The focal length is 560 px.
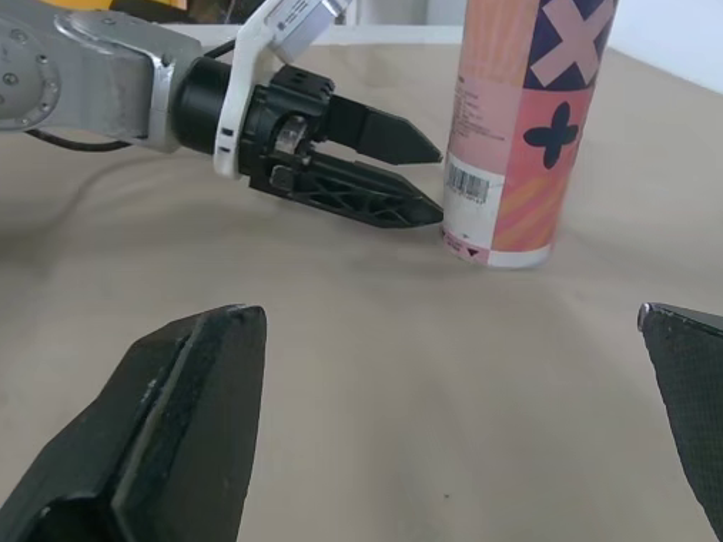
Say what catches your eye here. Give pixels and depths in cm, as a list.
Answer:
- tube (534,103): 24.0 cm

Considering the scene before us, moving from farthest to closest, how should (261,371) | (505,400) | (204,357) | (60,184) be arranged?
(60,184) > (505,400) > (261,371) > (204,357)

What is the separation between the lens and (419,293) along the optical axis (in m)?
0.28

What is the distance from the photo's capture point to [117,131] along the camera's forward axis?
29.0 centimetres

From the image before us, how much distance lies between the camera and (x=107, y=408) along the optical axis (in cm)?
6.5

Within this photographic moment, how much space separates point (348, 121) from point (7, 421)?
0.700 ft

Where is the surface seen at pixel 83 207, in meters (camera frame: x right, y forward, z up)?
(-0.160, 0.333, 0.037)

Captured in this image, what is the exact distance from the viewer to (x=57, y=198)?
13.32 inches

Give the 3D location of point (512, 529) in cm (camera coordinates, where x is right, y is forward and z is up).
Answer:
(4.9, 17.7, -8.4)

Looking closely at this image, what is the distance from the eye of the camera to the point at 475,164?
0.870ft

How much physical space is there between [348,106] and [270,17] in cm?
6.9

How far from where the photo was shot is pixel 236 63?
10.58 inches

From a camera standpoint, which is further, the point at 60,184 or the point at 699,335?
the point at 60,184

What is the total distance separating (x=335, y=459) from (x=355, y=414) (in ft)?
0.07

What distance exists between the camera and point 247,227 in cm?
32.1

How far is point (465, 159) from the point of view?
0.27 metres

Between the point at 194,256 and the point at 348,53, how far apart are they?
416 millimetres

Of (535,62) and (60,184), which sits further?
(60,184)
